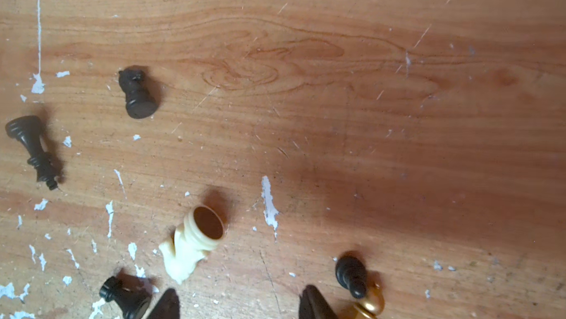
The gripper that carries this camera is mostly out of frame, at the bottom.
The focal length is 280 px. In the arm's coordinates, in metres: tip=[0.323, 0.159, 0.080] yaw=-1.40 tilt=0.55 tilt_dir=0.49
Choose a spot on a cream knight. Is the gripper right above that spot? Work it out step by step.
Cream knight: pixel (193, 243)
Going straight down, the gripper lands at: (265, 244)
Gap right in the image ≈ -0.036 m
Gap up in the image ≈ 0.004 m
Image right, in the arm's axes = (cos(yaw), sin(yaw)) = (cos(-1.40), sin(-1.40)) = (0.170, -0.985)
Image up, in the arm's axes = (-sin(yaw), cos(yaw)) = (0.985, 0.170)
Move = gap right × image right + gap up × image up = -0.036 × (0.170, -0.985) + 0.004 × (0.985, 0.170) = (-0.002, 0.036) m
Target = tip + move = (0.323, 0.159) + (-0.002, 0.036) = (0.321, 0.195) m
Distance to move = √((-0.002)² + 0.036²) = 0.036 m
Lined up (within 0.02 m)? 0.036 ≥ 0.02, so no
